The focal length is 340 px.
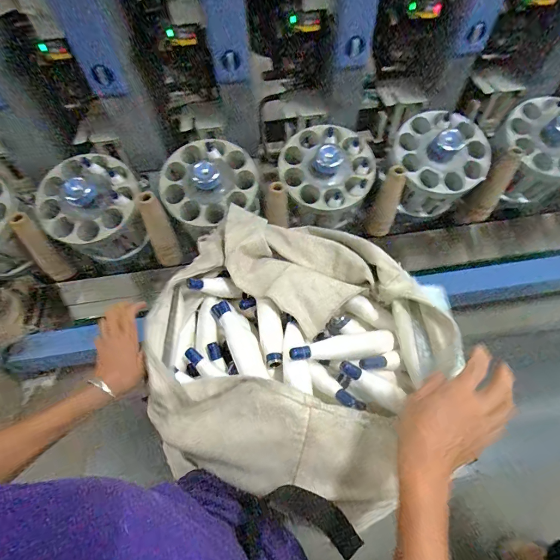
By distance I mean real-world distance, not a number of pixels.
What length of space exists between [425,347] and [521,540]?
1061 mm

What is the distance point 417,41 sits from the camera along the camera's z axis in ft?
2.893

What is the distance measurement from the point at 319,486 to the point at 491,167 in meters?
0.926

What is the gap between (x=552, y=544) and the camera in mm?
1006

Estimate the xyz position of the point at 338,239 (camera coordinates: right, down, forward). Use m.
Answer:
(0.110, -0.076, 0.639)

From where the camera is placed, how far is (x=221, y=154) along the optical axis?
2.916ft

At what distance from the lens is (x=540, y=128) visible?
88.5 cm

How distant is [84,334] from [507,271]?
5.280ft

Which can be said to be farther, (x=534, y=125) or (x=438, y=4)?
(x=534, y=125)

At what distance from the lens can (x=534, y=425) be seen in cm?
130.0

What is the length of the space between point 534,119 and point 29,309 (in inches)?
70.09

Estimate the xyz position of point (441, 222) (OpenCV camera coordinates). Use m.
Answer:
(0.667, -0.237, 1.390)

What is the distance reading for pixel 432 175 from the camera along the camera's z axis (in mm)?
869

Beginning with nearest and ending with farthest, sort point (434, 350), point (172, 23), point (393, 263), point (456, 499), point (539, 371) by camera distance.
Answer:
point (434, 350) < point (393, 263) < point (172, 23) < point (456, 499) < point (539, 371)

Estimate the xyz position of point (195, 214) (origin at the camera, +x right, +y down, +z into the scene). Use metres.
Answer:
(-0.221, -0.173, 0.885)

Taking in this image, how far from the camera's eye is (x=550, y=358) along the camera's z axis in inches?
56.70

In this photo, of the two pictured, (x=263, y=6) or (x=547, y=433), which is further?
(x=547, y=433)

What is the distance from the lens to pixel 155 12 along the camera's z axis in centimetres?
70.0

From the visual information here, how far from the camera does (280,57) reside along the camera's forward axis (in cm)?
90.3

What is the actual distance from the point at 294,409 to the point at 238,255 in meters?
0.287

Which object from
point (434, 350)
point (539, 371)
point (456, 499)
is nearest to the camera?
point (434, 350)

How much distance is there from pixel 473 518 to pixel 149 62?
5.636 ft

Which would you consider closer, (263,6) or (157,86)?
(263,6)
